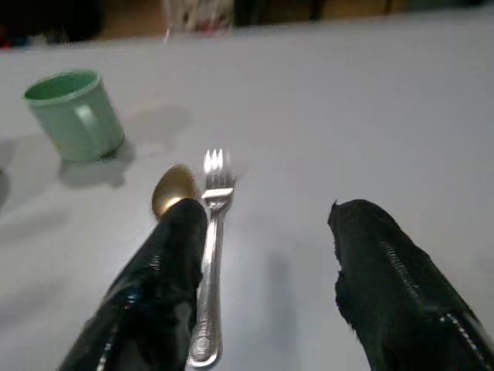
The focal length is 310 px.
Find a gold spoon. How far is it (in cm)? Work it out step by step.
Pixel: (175, 185)
Edge pixels: (151, 201), (193, 178)
Size in pixels = sqrt((193 - 151)^2 + (201 - 178)^2) = 48 px
True size: about 4.4 cm
Distance = focal length * true size / size in pixels = 310 * 4.4 / 48 = 28.4 cm
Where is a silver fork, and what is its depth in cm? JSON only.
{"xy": [206, 345], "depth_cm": 19.3}
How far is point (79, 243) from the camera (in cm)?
26.6
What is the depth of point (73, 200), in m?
0.31
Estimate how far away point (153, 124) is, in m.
0.40
